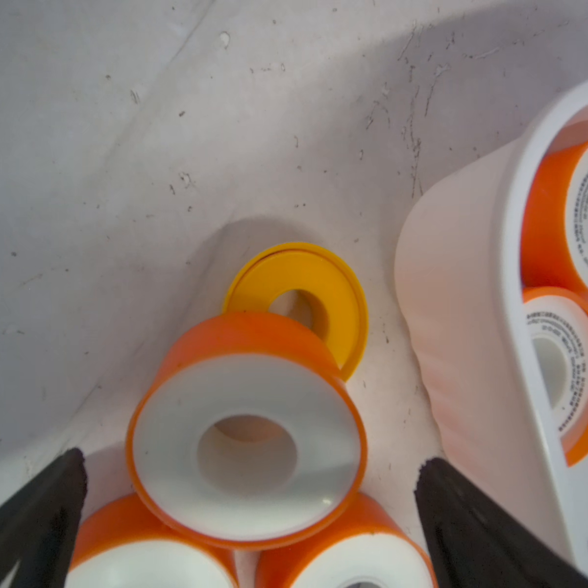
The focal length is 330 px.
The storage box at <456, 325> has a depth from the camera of eleven centimetres.
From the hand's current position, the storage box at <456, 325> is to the right.
